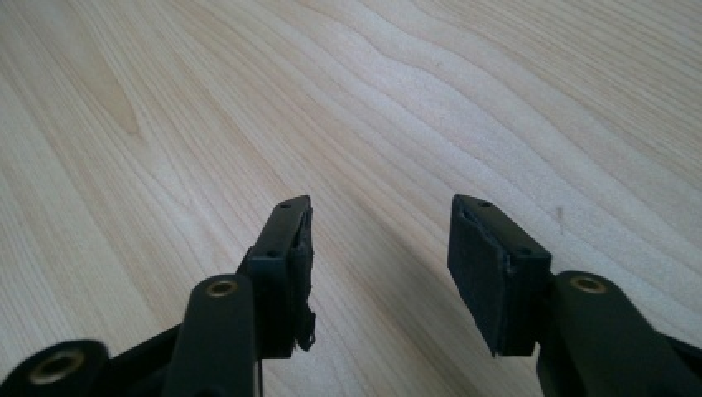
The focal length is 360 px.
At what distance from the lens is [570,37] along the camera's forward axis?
0.15 metres

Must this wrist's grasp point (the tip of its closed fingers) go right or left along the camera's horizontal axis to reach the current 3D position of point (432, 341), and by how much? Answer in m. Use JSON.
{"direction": "right", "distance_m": 0.020}

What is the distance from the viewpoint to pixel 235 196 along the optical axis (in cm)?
15.3

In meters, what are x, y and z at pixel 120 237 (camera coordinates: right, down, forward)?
(-0.101, 0.017, 0.158)

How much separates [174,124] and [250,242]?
0.07 m

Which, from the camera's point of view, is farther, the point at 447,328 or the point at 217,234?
the point at 217,234

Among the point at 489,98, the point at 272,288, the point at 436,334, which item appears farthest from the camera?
the point at 489,98

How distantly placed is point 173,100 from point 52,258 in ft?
0.30

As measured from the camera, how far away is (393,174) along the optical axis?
14.3 cm

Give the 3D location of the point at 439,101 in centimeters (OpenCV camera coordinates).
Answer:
(3.7, -4.0, 14.8)

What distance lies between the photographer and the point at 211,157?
16.0 cm

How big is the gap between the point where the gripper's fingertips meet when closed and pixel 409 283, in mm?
33

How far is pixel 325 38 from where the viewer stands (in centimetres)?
16.7

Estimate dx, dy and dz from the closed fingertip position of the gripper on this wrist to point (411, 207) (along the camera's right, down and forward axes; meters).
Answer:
(0.015, -0.003, 0.026)

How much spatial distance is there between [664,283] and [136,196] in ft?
0.68

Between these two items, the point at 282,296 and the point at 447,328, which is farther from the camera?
the point at 447,328

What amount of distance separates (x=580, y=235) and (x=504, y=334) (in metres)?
0.08

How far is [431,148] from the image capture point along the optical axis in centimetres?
14.3

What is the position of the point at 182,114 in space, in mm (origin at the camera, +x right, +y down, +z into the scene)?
(-79, -40, 170)

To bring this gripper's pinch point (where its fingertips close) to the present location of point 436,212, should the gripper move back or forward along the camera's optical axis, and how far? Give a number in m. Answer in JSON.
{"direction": "forward", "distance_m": 0.023}

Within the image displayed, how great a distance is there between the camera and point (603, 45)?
0.466 ft

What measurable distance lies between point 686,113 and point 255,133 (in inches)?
6.55

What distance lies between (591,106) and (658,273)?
0.208ft

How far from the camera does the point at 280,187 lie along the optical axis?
150 mm

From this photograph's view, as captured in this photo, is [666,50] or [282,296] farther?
[666,50]

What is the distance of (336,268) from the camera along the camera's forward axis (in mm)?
137

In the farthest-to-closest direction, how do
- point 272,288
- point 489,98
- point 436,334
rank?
point 489,98 → point 436,334 → point 272,288
